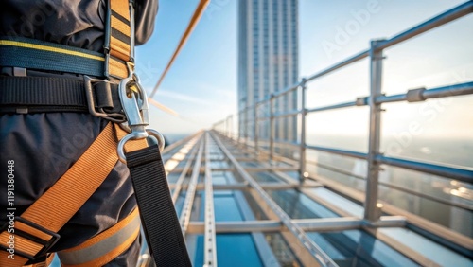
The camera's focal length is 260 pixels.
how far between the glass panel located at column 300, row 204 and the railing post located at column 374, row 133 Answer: 77.4 cm
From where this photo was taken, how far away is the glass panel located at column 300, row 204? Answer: 206.7 cm
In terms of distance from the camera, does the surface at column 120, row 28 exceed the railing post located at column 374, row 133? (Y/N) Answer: N
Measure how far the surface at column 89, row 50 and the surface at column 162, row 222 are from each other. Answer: 53.8 cm
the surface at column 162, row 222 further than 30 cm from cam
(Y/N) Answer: Y
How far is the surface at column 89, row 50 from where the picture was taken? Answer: 77.3 cm
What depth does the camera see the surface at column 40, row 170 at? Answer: 68.1 cm
